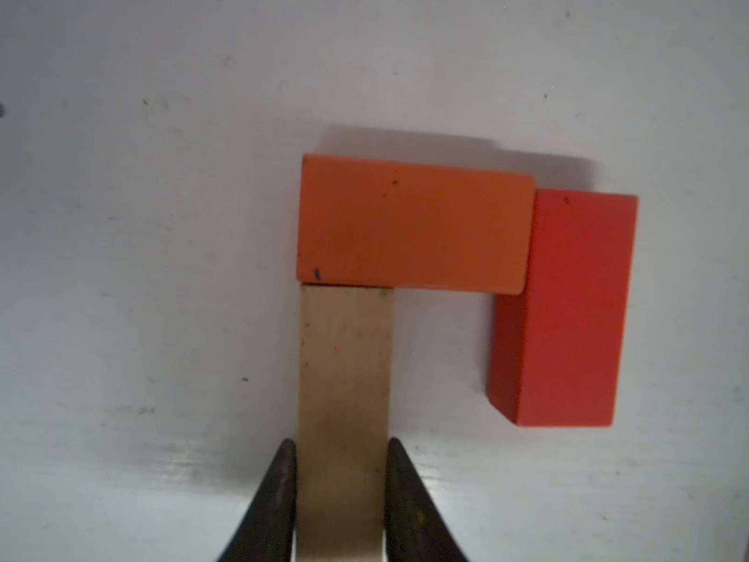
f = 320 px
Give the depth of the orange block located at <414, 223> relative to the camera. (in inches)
3.1 inches.
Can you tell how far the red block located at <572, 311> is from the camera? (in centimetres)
8.3 centimetres.
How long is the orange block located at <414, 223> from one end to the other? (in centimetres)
5.9 centimetres.
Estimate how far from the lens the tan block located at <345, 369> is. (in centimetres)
8.1 centimetres.
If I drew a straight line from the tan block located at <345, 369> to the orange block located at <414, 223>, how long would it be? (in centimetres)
3.9 centimetres.
